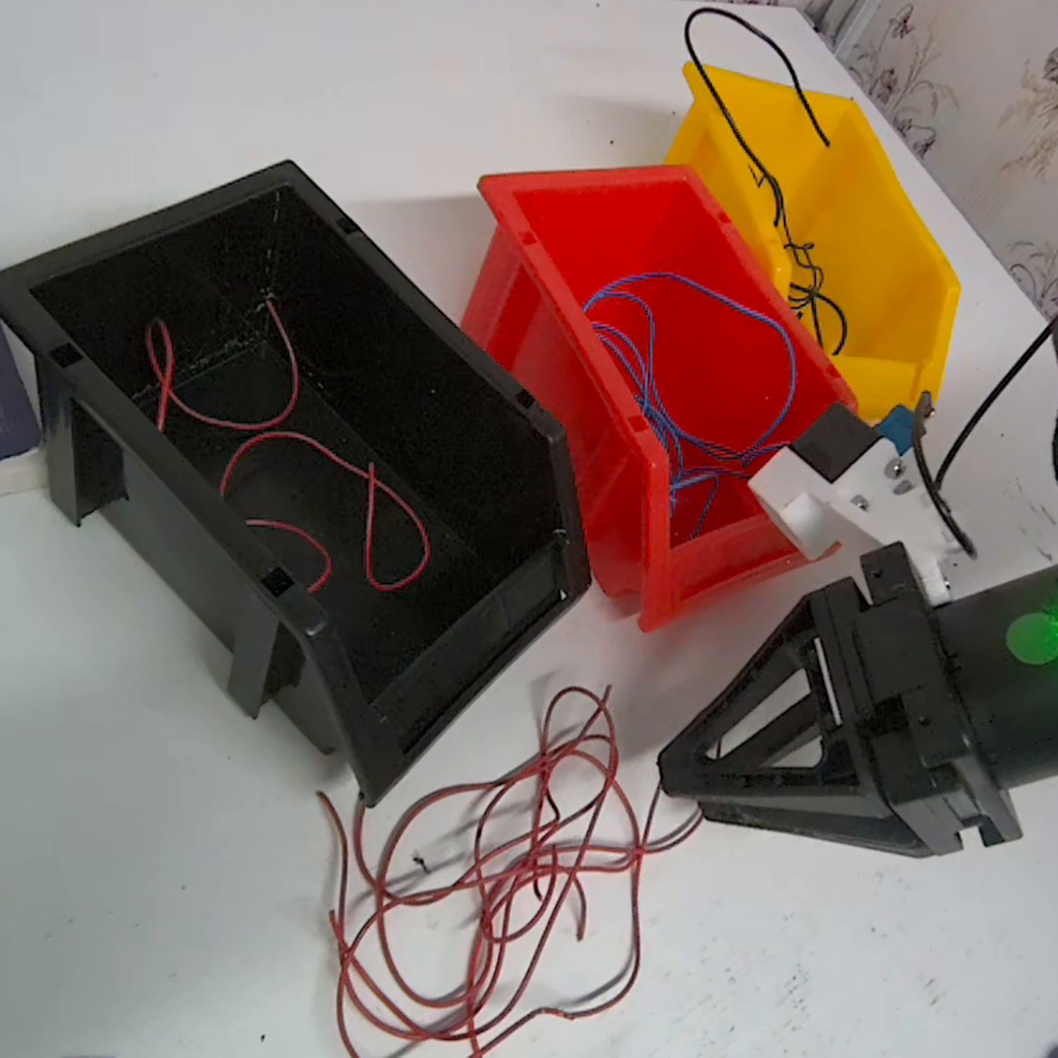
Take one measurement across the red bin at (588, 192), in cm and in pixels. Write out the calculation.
Physical size ≈ 18.5 cm
Edges: (561, 172), (769, 575)
Apparent size = √((769 − 561)² + (575 − 172)²) = 454 px
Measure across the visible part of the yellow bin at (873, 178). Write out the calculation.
Physical size ≈ 19.7 cm
Edges: (710, 66), (946, 368)
Apparent size = √((946 − 710)² + (368 − 66)²) = 383 px
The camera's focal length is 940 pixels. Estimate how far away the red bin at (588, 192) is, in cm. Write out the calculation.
Depth = focal length × physical size / apparent size = 940 × 18.5 / 454 = 38.3 cm
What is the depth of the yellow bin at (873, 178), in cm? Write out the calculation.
Depth = focal length × physical size / apparent size = 940 × 19.7 / 383 = 48.3 cm
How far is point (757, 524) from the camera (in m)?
0.390
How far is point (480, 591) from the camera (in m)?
0.375
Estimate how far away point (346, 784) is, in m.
0.320
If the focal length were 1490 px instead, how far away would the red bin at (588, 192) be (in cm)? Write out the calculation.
Depth = focal length × physical size / apparent size = 1490 × 18.5 / 454 = 60.7 cm
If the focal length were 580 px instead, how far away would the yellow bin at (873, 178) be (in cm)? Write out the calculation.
Depth = focal length × physical size / apparent size = 580 × 19.7 / 383 = 29.8 cm
